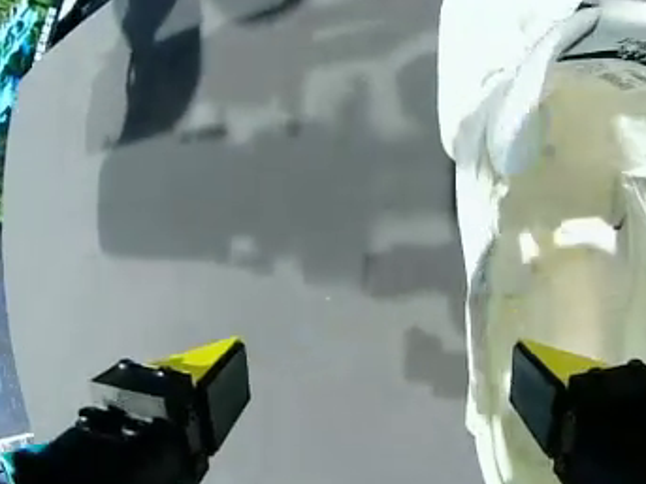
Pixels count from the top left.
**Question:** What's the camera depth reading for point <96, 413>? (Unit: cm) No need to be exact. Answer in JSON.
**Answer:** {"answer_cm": 7}

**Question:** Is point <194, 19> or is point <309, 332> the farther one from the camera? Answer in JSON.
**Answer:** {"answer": "point <194, 19>"}

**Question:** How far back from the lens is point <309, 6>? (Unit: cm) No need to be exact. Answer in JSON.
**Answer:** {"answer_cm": 26}

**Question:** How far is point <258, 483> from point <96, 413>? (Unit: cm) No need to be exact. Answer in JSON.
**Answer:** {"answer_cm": 29}

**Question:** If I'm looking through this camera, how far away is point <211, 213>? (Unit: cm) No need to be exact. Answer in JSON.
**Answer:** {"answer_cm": 31}

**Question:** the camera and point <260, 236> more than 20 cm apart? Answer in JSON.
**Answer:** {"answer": true}

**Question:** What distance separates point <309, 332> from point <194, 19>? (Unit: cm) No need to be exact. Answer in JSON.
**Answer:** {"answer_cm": 30}

